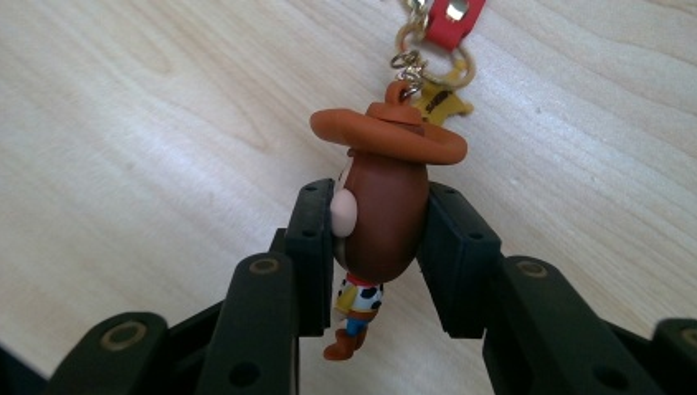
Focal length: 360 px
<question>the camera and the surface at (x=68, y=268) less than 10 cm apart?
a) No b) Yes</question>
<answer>a) No</answer>
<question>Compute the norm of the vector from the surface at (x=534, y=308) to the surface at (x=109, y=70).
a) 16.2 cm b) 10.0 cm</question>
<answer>a) 16.2 cm</answer>
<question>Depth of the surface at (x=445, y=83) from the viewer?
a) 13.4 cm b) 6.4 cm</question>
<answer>a) 13.4 cm</answer>
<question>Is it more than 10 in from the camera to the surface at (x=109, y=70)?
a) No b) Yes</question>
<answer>a) No</answer>
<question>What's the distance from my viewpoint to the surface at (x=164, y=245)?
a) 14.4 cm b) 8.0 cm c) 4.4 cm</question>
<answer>a) 14.4 cm</answer>
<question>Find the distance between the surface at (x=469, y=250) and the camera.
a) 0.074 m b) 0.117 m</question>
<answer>a) 0.074 m</answer>
